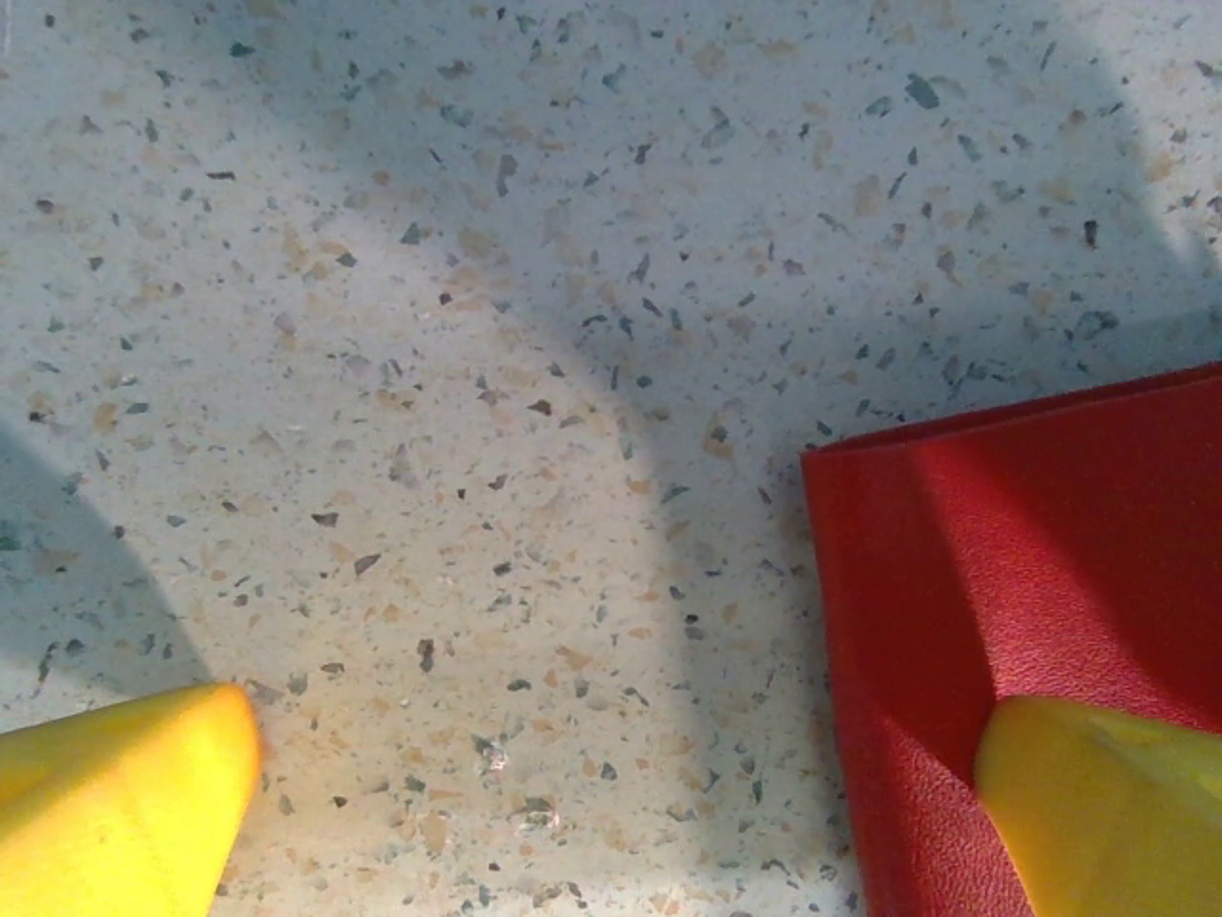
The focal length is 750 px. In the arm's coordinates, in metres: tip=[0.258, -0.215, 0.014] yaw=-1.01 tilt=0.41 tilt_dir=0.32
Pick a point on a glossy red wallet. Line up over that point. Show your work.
Glossy red wallet: at (1024, 549)
Where the gripper would land: (616, 710)
Offset right in the picture: about 0.047 m
Offset up in the picture: about 0.025 m
Picture right, in the arm's axes = (cos(yaw), sin(yaw)) = (cos(-1.01), sin(-1.01)) = (0.532, -0.847)
Picture up, in the arm's axes = (-sin(yaw), cos(yaw)) = (0.847, 0.532)
Move = offset right * picture right + offset up * picture up = 0.047 * (0.532, -0.847) + 0.025 * (0.847, 0.532) = (0.046, -0.027) m
Goal = tip + move = (0.258, -0.215) + (0.046, -0.027) = (0.304, -0.242) m
Length of the move = sqrt(0.046^2 + (-0.027)^2) = 0.053 m
Lined up to begin with (within 0.02 m)? 0.053 >= 0.02, so no
